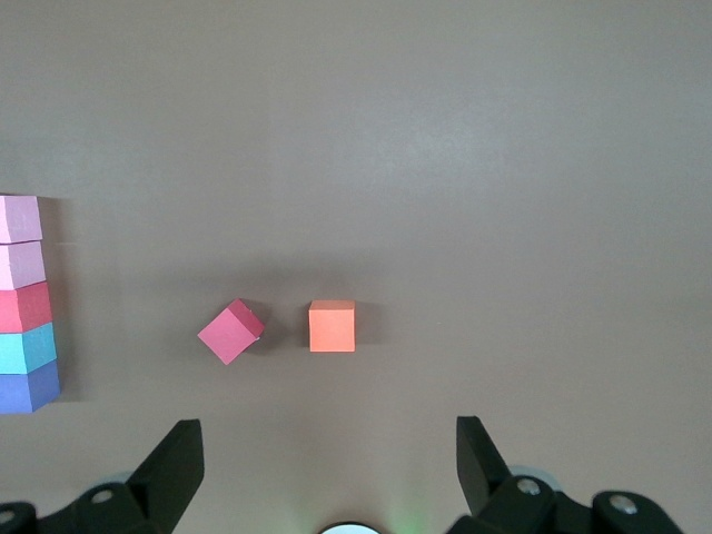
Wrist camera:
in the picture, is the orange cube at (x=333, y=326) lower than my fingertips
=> No.
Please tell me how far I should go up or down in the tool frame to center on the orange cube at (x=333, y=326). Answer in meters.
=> Down: 0.068 meters.
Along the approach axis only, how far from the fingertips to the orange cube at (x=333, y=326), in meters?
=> Approx. 0.419 meters.
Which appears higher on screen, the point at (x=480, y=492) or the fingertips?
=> The fingertips.
